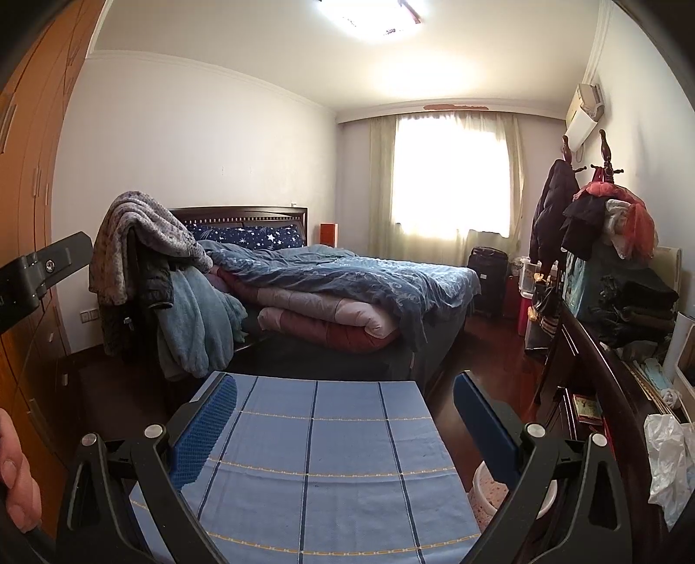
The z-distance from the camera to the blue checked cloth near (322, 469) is 40 cm.
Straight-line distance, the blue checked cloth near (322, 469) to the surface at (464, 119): 361 cm.
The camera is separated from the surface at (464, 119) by 248 cm.
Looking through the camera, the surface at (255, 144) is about 242 cm away.
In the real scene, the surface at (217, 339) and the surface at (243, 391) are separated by 31 cm, point to point.
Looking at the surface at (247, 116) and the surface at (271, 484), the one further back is the surface at (247, 116).
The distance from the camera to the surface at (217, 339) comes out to 84 cm.
